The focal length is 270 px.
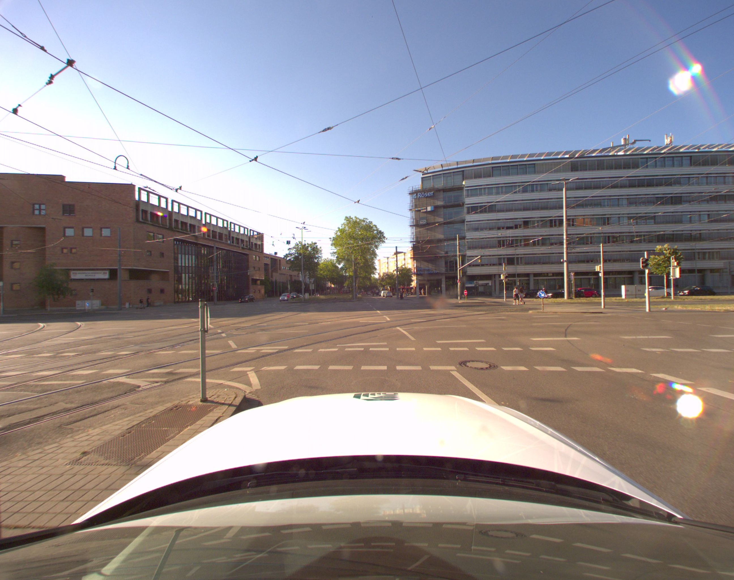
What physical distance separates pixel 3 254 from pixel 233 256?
35.9m

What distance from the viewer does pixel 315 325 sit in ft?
43.9

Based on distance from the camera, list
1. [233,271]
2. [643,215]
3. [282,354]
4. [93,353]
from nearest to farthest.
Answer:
[282,354] → [93,353] → [643,215] → [233,271]

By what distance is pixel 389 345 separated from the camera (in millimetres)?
7933

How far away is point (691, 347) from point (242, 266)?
75.9 metres

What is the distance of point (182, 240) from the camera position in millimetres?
55249

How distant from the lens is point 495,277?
50938 mm

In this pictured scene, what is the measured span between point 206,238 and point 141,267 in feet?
55.5

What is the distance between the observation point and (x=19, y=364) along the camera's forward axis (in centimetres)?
677

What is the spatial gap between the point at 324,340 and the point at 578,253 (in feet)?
182

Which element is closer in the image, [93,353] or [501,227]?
[93,353]

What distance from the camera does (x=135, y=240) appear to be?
4571 cm

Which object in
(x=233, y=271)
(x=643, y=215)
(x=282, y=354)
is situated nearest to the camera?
(x=282, y=354)

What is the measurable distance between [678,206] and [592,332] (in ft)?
203

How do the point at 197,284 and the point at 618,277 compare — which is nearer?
the point at 618,277

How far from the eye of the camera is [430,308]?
24.7 meters

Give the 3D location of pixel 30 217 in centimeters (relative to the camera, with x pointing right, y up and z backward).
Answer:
(-5380, 1109, -4323)

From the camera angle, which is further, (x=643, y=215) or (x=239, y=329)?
(x=643, y=215)

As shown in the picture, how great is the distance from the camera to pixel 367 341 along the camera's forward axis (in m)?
8.72

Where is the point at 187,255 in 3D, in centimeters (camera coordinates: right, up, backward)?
(-3701, 654, -5507)

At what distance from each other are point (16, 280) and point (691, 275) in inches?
4420

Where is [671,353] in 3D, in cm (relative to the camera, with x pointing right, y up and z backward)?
(714, -154, -654)

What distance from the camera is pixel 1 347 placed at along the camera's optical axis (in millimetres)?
9308
